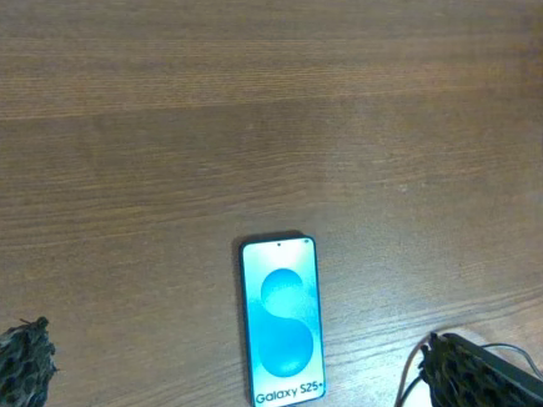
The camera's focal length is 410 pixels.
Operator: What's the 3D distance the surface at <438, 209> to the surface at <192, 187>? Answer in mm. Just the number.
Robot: 278
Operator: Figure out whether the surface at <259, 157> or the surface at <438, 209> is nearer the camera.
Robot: surface at <259, 157>
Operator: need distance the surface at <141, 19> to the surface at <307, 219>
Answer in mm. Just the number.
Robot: 237
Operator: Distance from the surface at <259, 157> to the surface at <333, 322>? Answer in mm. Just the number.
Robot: 180
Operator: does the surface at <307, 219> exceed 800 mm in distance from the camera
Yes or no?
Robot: no
